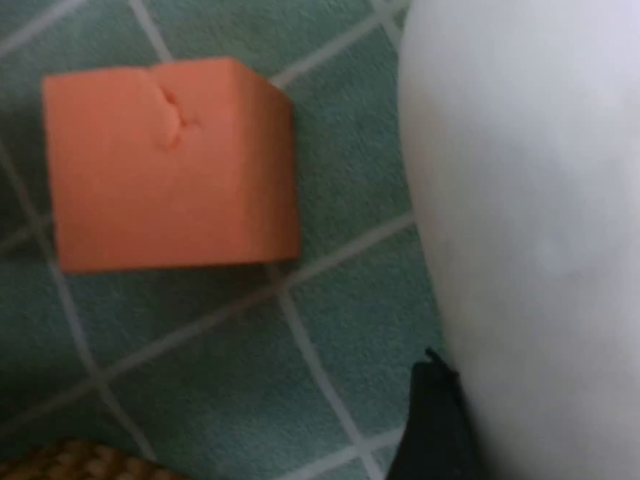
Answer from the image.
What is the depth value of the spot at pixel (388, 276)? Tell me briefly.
The camera is 14.9 cm from the spot at pixel (388, 276).
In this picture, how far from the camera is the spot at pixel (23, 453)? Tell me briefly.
Roughly 16.5 cm.
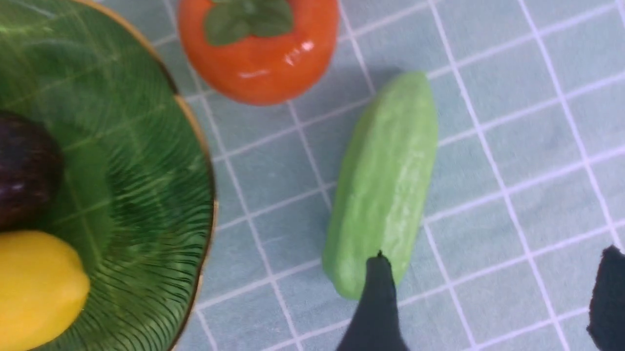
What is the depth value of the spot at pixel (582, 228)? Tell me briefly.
The camera is 25.0 cm from the spot at pixel (582, 228).
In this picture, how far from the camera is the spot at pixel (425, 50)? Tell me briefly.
Roughly 25.7 cm.
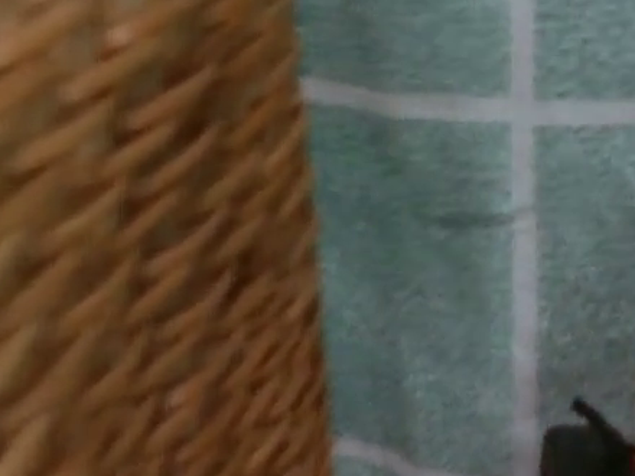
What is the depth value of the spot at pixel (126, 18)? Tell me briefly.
The camera is 10.2 cm from the spot at pixel (126, 18).
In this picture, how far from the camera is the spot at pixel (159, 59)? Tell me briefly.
Roughly 10.6 cm.
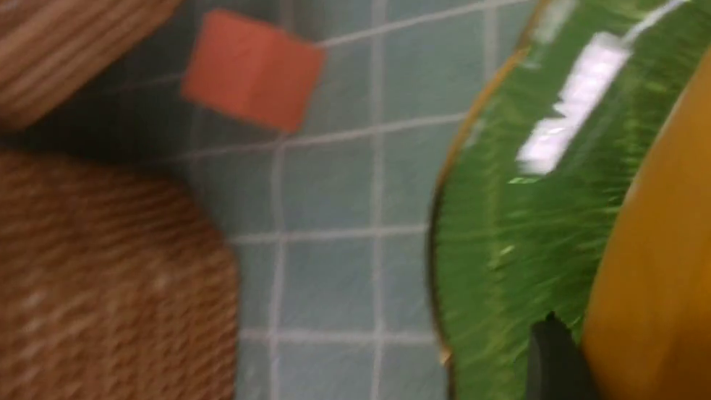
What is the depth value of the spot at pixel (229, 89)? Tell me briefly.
The camera is 26.0 cm from the spot at pixel (229, 89).
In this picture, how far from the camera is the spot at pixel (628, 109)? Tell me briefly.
Roughly 18.5 cm.
